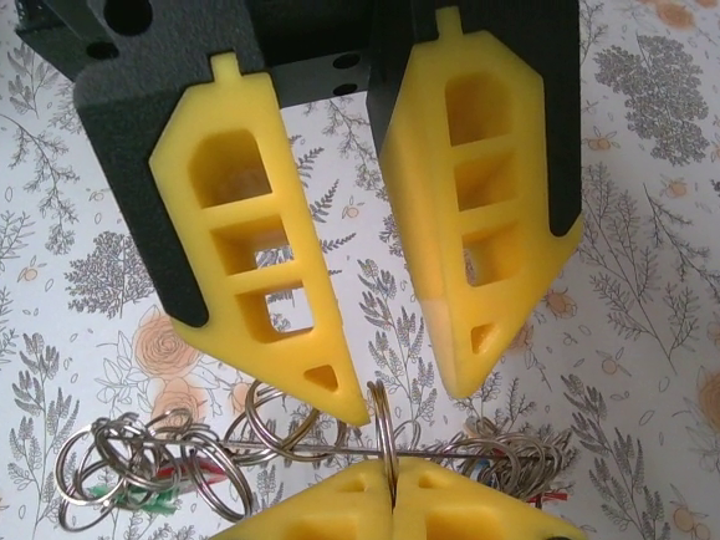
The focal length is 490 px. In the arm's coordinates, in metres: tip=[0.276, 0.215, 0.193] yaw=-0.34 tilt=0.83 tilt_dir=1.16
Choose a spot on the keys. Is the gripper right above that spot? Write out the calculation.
Keys: at (133, 495)
Spot straight below the gripper: (362, 494)
Offset right in the picture ~ -0.119 m
Offset up in the picture ~ -0.001 m
Picture right, in the arm's axes = (cos(yaw), sin(yaw)) = (cos(-0.34), sin(-0.34)) = (0.943, -0.333)
Picture up, in the arm's axes = (-sin(yaw), cos(yaw)) = (0.333, 0.943)
Move = offset right * picture right + offset up * picture up = -0.119 * (0.943, -0.333) + (-0.001) * (0.333, 0.943) = (-0.113, 0.039) m
New position = tip + move = (0.276, 0.215) + (-0.113, 0.039) = (0.163, 0.254) m
Distance to move = sqrt((-0.113)**2 + 0.039**2) = 0.120 m
Lined up (within 0.02 m)? 0.120 >= 0.02, so no
